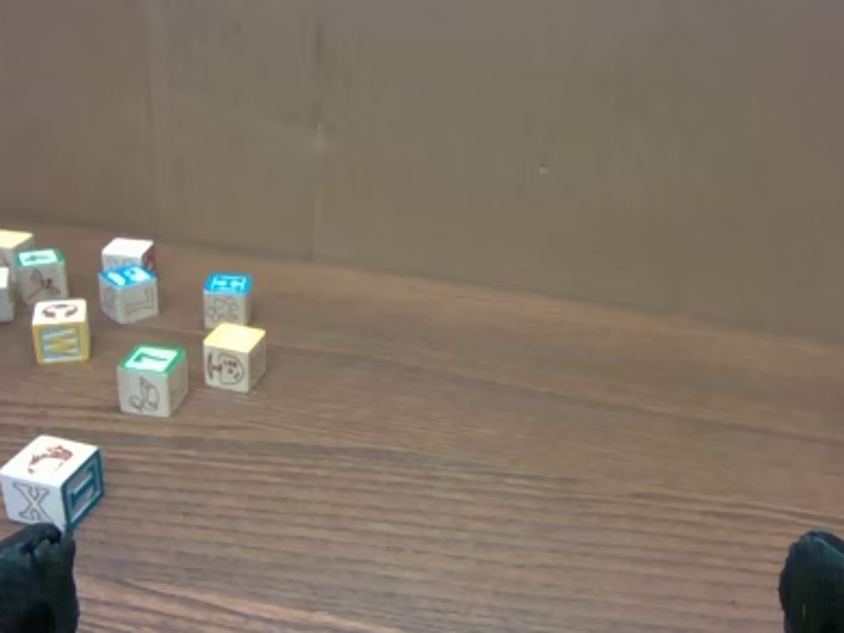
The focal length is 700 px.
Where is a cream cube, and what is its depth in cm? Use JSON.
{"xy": [232, 351], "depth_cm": 43.2}
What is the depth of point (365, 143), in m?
0.59
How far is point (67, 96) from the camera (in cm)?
60.5
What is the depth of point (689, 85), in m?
0.55
